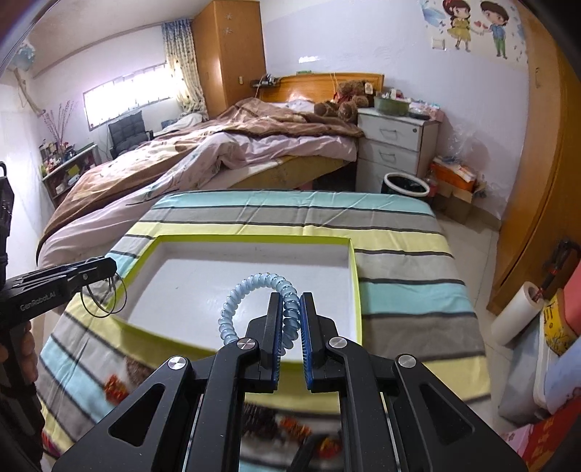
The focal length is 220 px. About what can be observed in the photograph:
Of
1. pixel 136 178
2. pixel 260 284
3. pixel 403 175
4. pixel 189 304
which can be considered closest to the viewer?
pixel 260 284

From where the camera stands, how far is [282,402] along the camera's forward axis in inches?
6.09

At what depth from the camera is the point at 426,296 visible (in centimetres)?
21.7

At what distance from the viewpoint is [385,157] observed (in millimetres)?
1100

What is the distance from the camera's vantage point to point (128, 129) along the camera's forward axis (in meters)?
1.834

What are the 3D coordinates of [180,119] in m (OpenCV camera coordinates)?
(-1.329, -1.520, 2.205)

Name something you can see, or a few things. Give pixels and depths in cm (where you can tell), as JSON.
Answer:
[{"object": "striped cloth", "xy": [399, 269], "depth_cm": 25.5}, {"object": "thin rings", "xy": [105, 301]}, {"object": "coil hair tie", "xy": [254, 287]}, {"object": "tray", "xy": [353, 291], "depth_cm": 21.4}]

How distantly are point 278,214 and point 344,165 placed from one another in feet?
3.277

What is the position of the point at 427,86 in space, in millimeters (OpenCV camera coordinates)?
(921, -1043, 992)

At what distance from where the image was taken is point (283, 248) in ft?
0.921

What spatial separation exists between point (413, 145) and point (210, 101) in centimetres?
236.1

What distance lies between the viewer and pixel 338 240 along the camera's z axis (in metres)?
0.263

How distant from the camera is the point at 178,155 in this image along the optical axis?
90.2cm

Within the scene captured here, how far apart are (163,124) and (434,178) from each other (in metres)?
2.945

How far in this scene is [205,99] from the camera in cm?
224.7

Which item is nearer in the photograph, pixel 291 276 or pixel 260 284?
pixel 260 284

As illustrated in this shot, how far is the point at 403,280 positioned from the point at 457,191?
1.216 metres

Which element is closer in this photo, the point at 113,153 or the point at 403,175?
the point at 403,175
